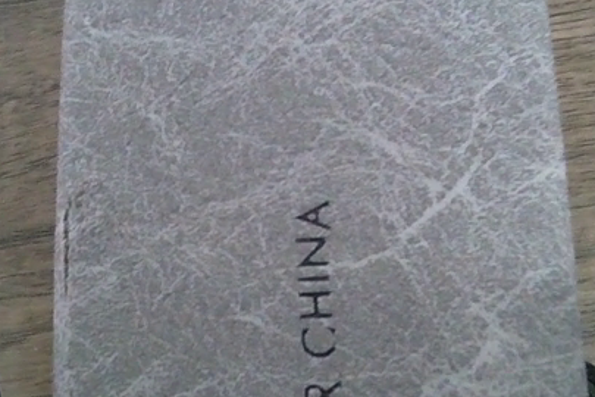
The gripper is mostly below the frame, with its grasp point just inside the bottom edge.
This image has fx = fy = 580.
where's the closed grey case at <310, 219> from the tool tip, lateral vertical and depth That's 0.6 centimetres to the right, 3.7 centimetres up and 0.9 centimetres back.
